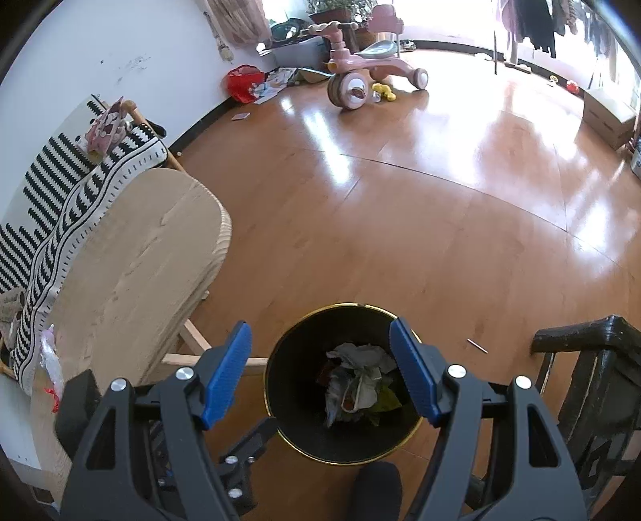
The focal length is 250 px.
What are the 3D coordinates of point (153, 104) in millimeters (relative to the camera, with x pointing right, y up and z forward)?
(-1272, 1192, 1227)

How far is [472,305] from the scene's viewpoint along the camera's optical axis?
0.54 metres

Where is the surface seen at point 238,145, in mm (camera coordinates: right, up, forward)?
(-505, 706, 1299)

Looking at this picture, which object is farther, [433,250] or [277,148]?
[277,148]

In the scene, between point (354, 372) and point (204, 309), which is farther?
point (204, 309)

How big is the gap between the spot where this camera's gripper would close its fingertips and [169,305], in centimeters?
18.1

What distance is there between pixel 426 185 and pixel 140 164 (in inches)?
47.46

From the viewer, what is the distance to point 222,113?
1750 mm

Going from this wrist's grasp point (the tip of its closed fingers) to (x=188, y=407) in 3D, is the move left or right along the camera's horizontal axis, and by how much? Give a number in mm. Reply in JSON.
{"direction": "left", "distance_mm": 42}

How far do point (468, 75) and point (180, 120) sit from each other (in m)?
2.30

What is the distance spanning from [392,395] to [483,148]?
100.5 cm

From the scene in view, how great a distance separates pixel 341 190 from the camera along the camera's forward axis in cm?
85.6

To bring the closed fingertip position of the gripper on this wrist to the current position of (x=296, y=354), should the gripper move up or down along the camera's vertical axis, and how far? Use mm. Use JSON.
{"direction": "down", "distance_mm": 125}

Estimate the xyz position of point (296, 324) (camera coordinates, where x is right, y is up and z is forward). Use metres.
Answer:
(-0.041, -0.098, 0.379)

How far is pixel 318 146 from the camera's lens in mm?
1046

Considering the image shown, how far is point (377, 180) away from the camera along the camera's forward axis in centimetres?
83.7

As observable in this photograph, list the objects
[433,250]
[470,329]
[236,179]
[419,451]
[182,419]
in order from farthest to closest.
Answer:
[236,179] > [433,250] > [470,329] > [419,451] > [182,419]

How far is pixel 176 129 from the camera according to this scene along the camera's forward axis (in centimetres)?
150.2

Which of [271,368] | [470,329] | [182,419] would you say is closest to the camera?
[182,419]

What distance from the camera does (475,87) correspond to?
1094 millimetres

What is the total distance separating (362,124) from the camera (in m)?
1.06

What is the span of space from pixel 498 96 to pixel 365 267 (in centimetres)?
153.5

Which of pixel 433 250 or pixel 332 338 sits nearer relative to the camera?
pixel 332 338

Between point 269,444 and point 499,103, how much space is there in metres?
1.95

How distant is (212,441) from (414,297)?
27.80 inches

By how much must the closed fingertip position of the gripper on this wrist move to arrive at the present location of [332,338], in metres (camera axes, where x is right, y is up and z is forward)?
(0.019, -0.111, 0.336)

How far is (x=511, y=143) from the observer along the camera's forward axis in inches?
30.64
